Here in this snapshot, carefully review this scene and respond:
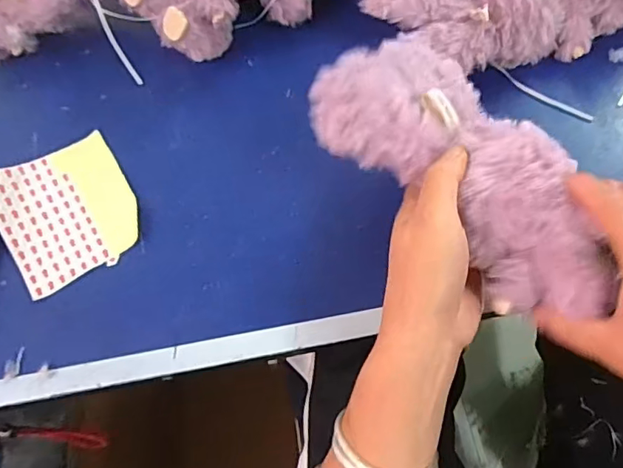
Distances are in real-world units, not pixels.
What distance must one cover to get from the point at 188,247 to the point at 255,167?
0.085 meters

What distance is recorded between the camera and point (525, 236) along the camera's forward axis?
0.287m

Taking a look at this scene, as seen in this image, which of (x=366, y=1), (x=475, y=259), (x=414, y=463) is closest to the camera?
(x=414, y=463)

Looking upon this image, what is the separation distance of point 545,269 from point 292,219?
0.210m

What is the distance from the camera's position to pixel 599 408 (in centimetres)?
41.5

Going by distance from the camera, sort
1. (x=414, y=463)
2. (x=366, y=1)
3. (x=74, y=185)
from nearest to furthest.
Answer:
(x=414, y=463) → (x=366, y=1) → (x=74, y=185)

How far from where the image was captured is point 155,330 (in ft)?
1.332

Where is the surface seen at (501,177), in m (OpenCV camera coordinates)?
(0.112, -0.033, 0.285)

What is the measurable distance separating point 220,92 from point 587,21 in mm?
324

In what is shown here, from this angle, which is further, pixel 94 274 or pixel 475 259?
pixel 94 274

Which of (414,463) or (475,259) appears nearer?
(414,463)

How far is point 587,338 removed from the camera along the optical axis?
26.2cm

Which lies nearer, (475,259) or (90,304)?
(475,259)

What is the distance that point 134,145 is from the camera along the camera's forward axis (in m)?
0.477

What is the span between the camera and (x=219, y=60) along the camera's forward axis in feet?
1.645

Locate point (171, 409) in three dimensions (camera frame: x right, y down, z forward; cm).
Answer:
(-21.4, 28.4, 84.9)

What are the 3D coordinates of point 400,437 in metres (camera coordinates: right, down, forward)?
(0.051, 0.114, 0.272)

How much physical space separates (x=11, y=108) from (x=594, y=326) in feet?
1.701

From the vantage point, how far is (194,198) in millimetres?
442

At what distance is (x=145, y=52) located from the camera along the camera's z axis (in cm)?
51.1

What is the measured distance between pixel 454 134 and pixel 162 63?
0.998 feet

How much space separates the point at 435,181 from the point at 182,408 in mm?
716

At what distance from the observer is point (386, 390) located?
27.7 centimetres
